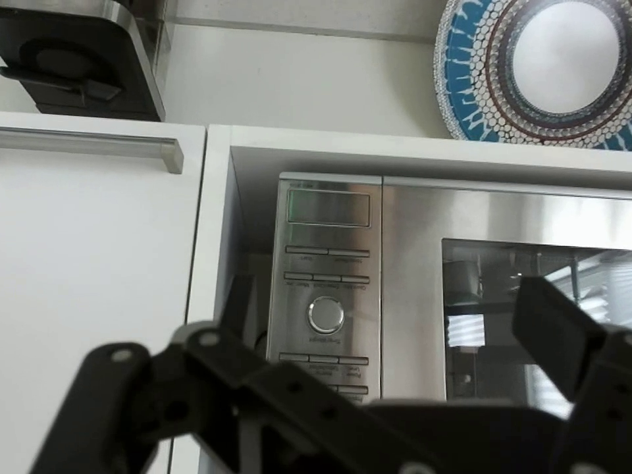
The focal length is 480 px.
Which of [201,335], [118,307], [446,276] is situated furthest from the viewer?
[446,276]

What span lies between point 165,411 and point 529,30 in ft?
2.81

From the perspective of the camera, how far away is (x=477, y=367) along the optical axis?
378mm

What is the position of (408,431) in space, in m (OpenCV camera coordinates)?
(0.017, 0.035, 0.087)

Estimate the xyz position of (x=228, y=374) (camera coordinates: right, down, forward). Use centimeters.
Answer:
(-1.8, 2.8, 9.9)

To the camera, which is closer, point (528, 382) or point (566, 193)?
point (528, 382)

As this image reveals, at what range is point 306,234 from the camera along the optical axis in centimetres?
38.9

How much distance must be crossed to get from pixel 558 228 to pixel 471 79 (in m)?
0.46

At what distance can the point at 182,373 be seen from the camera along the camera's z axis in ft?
0.36

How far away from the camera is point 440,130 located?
2.795ft

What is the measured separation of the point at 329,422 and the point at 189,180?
0.33 meters

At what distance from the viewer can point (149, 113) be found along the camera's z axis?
27.28 inches

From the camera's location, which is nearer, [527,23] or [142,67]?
[142,67]

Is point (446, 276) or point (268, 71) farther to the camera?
point (268, 71)

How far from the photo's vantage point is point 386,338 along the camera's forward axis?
37.3cm

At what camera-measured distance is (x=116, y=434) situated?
3.26 inches

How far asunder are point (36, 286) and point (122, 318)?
0.07 meters

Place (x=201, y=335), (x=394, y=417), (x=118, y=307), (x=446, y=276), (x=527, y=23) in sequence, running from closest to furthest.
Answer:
(x=394, y=417) < (x=201, y=335) < (x=118, y=307) < (x=446, y=276) < (x=527, y=23)

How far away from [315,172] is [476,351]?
0.20 metres

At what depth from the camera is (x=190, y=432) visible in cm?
11.6

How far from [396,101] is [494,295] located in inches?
21.44

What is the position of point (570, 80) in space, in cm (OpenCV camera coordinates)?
(41.4, -25.5, 80.9)

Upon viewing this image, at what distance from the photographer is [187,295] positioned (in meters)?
0.36
